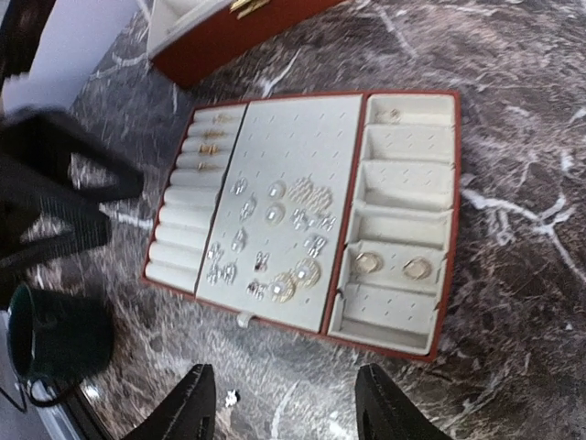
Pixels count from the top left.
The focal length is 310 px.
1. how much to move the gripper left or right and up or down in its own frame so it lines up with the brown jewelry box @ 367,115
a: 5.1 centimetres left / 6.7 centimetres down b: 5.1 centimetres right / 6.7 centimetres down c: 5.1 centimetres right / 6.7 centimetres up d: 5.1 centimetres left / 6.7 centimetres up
c
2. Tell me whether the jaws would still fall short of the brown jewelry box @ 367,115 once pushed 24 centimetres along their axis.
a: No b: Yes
a
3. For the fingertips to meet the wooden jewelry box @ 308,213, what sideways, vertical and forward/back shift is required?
1.3 centimetres right / 1.3 centimetres up / 10.3 centimetres forward
